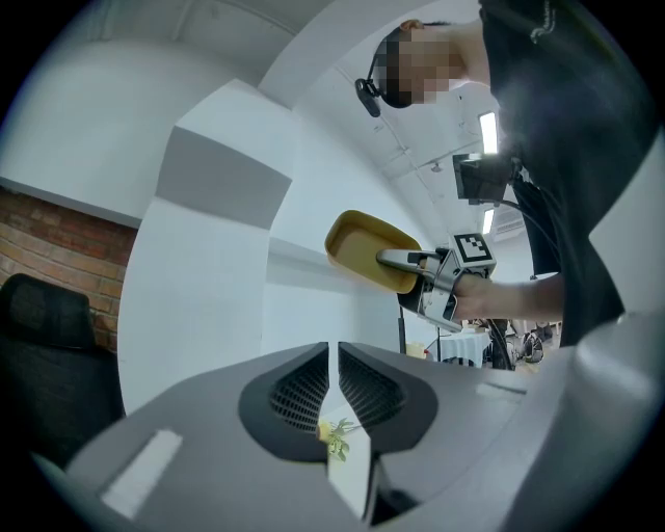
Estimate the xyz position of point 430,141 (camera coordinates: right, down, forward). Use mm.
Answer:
(1250, -1562, 1477)

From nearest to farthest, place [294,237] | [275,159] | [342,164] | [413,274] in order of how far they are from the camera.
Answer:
1. [413,274]
2. [275,159]
3. [294,237]
4. [342,164]

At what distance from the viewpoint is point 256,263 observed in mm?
491

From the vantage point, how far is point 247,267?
46.8 cm

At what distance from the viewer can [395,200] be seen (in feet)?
6.68

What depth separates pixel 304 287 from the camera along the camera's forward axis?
822 millimetres

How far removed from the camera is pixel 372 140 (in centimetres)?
158.3

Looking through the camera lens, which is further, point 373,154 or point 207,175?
point 373,154

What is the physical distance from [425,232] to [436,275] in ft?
12.03

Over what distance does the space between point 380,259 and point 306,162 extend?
0.88m

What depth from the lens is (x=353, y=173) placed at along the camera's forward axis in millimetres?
1288

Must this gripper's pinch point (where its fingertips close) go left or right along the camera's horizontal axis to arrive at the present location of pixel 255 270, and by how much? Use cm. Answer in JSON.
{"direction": "left", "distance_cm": 25.8}

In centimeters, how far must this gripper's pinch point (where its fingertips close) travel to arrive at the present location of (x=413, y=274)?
19.7

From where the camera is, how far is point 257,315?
453mm

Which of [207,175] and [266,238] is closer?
[207,175]

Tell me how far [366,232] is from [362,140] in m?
1.97

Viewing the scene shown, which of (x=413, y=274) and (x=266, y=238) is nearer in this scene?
(x=413, y=274)

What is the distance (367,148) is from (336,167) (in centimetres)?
102.5

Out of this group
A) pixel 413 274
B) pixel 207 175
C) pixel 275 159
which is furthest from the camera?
pixel 275 159

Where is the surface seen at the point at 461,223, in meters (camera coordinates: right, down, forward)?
(3.151, -1.004, 3.092)

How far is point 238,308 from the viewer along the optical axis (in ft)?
1.37

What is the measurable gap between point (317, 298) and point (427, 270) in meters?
0.70

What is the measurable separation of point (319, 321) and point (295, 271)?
0.30 meters

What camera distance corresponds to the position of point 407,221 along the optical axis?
2.21m

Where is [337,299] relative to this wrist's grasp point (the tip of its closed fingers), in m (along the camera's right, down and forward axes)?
(0.027, 0.162, 0.852)

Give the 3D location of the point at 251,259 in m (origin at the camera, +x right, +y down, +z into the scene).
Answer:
(-0.261, -0.020, 0.483)

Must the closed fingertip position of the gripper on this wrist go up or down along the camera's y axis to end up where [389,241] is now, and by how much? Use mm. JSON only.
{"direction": "up", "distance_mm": 100}
